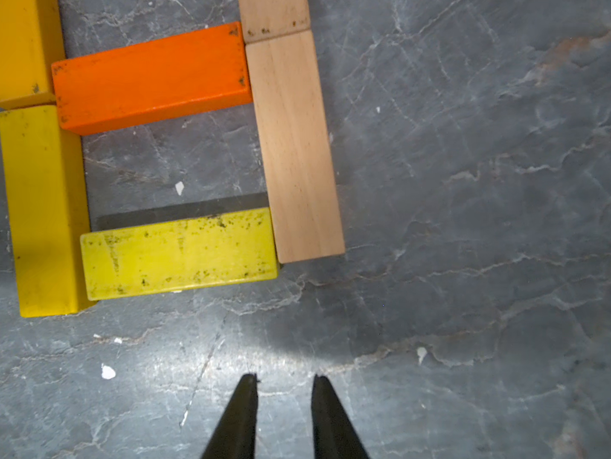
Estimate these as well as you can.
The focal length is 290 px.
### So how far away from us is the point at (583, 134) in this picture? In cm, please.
About 13.5cm from the camera.

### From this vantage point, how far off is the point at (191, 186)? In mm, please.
Estimated at 140mm.

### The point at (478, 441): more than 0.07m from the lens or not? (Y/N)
Y.

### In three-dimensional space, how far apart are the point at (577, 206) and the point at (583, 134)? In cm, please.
Straight line: 3.0cm.

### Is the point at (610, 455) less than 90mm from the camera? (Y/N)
N.

